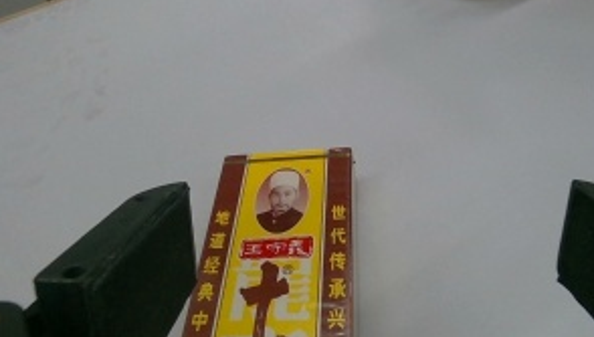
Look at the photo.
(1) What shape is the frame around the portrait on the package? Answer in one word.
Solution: Oval
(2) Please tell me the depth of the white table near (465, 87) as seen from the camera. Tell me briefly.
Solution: The white table near (465, 87) sits about 23.9 centimeters away.
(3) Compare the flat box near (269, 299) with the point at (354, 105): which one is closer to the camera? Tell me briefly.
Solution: Looks like the flat box near (269, 299).
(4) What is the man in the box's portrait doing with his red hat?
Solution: His hat is white, not red.
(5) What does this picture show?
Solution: A yellow and brown box with Chinese writing and a man's portrait lies on a white surface between two dark gripper fingers.
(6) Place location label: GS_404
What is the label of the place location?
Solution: GS_404
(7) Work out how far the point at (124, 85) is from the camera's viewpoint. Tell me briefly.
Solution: 29.9 centimeters, roughly.
